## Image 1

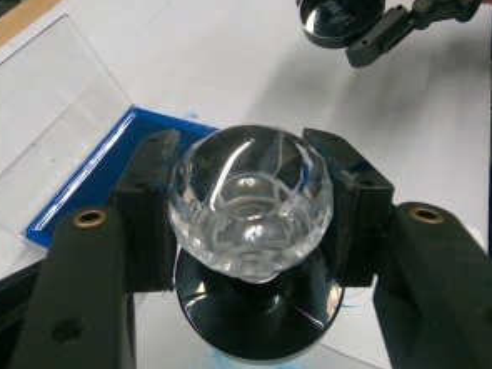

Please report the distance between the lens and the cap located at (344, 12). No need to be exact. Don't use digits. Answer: two hundred thirty-eight millimetres
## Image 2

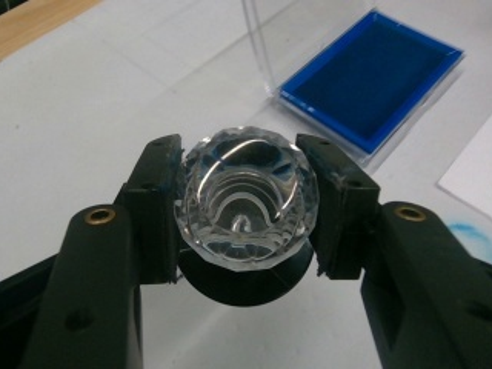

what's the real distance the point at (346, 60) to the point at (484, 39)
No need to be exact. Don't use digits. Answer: one hundred forty millimetres
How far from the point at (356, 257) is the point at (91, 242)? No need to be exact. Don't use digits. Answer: sixty-five millimetres
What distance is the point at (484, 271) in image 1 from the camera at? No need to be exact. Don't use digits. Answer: sixty-five millimetres
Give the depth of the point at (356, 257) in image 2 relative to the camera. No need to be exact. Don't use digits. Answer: eighty-nine millimetres
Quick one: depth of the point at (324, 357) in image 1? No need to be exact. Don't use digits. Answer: one hundred ninety-four millimetres
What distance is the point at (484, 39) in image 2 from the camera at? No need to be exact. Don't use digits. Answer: three hundred eleven millimetres
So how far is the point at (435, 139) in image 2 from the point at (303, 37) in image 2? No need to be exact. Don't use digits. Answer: one hundred forty-four millimetres
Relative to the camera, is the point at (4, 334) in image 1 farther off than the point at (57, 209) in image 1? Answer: no
